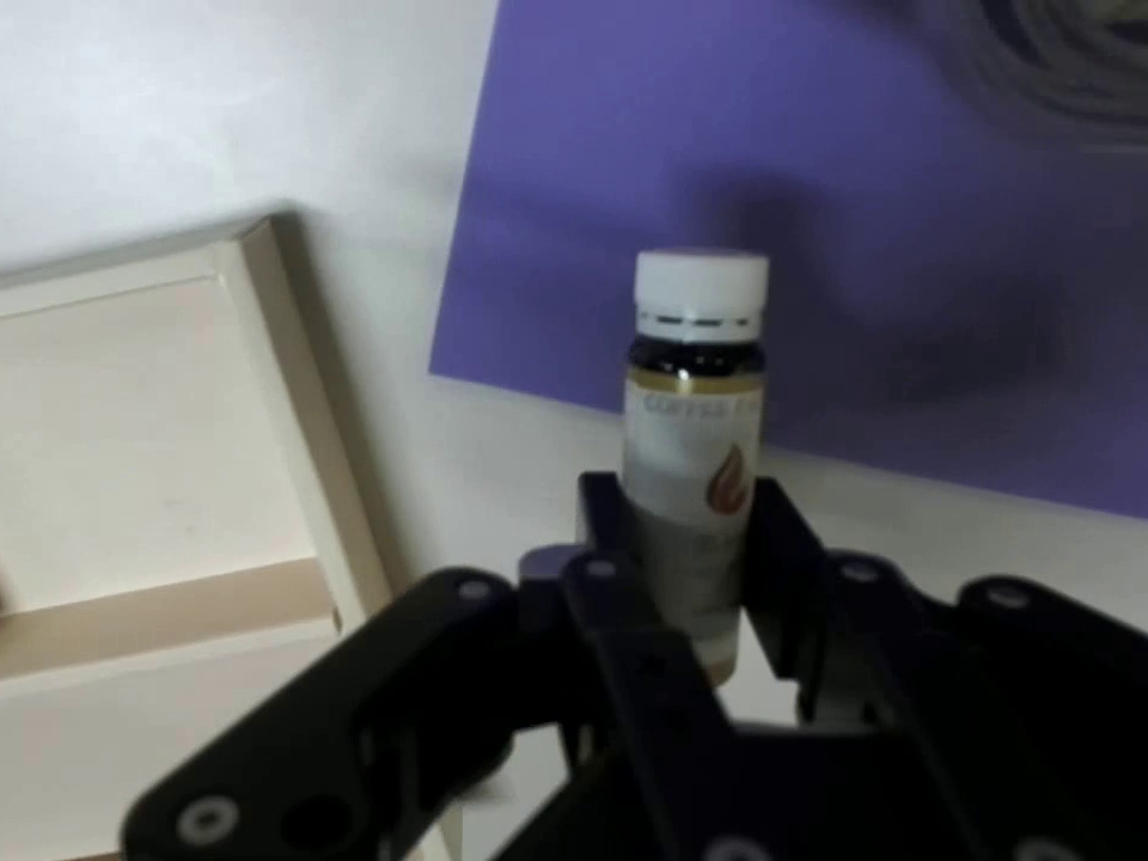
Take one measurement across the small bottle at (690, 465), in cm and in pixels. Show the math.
True size ≈ 2.4 cm
Opposite edges: (620, 460), (758, 471)
Size in the image = √((758 − 620)² + (471 − 460)²) = 138 px
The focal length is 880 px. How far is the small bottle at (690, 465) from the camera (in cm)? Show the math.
Distance from the camera = focal length × true size ÷ size in the image = 880 × 2.4 ÷ 138 = 15.3 cm
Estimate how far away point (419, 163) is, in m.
0.19
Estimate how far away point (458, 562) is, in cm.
23.6
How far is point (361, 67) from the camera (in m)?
0.18
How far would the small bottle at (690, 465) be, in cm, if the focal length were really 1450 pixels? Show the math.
Distance from the camera = focal length × true size ÷ size in the image = 1450 × 2.4 ÷ 138 = 25.2 cm
